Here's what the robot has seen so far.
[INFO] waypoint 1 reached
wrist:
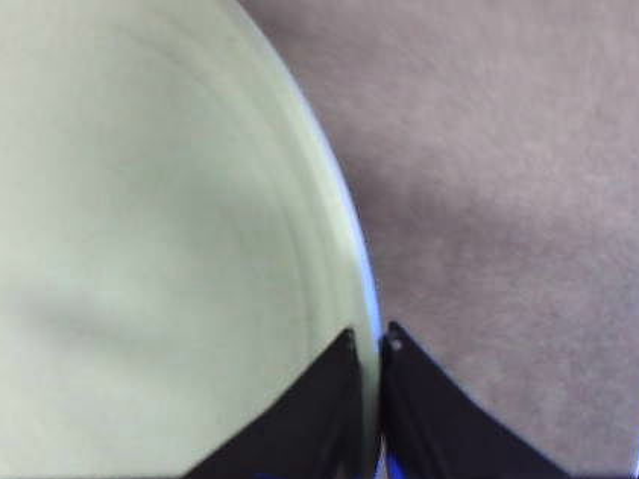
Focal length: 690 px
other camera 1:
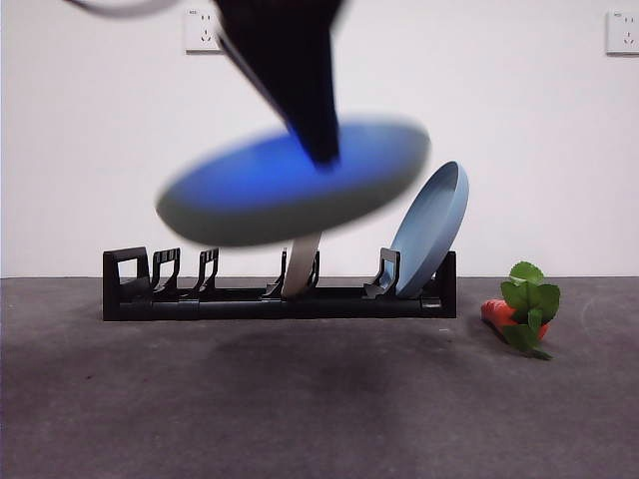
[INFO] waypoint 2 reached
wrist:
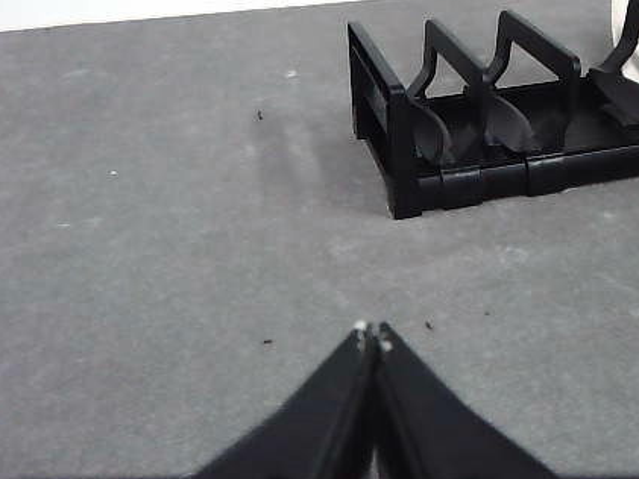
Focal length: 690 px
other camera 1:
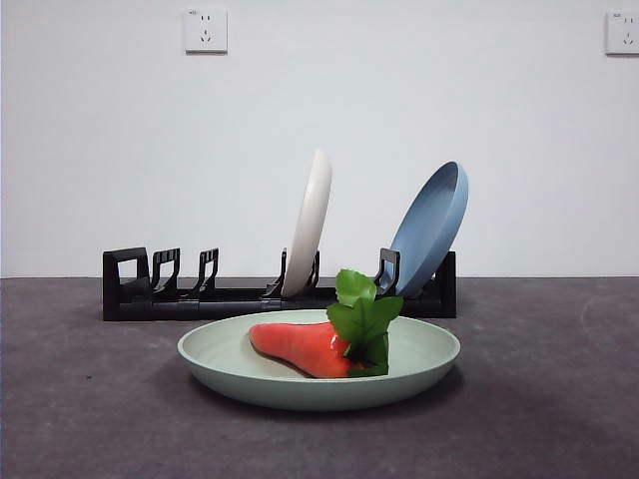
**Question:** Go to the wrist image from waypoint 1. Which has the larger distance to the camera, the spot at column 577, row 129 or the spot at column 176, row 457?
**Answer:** The spot at column 577, row 129.

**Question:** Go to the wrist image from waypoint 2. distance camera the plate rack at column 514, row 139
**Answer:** 39.8 cm.

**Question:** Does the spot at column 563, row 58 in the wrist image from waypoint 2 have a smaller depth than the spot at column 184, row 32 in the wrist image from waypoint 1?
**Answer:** Nope.

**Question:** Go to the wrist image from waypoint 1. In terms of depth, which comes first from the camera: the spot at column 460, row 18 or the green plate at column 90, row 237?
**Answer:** The green plate at column 90, row 237.

